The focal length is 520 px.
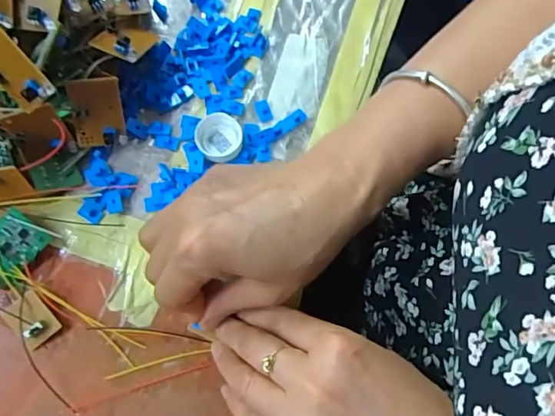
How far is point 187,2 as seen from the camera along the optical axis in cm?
39.4

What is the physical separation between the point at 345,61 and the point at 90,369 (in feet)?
0.878

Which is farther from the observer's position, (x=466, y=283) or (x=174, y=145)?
(x=174, y=145)

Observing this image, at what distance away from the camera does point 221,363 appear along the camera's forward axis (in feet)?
0.975

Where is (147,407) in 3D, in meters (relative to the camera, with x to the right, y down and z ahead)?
(-0.076, 0.117, 0.302)

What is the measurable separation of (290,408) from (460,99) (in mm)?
173

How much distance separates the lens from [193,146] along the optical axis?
34.6 centimetres

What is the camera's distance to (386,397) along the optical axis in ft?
0.778

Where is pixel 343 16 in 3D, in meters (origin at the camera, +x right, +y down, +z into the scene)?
(0.050, -0.145, 0.390)

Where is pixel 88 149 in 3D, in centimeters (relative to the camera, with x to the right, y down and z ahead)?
(-12.7, -3.9, 34.6)

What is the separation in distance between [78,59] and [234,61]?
105mm

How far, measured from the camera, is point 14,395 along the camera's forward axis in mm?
305

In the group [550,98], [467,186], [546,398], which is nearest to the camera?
[546,398]

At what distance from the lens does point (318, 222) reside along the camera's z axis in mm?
250

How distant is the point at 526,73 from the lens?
0.188 m

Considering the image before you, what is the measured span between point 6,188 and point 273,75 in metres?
0.192

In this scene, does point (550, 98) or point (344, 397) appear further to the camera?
point (344, 397)

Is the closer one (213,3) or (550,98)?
(550,98)

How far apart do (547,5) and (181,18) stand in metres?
0.248

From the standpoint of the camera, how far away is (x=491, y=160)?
0.634 ft

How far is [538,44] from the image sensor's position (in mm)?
186

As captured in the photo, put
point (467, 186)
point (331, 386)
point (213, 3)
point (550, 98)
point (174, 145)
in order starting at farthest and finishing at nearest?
point (213, 3) > point (174, 145) > point (331, 386) > point (467, 186) > point (550, 98)

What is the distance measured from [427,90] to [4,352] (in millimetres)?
288
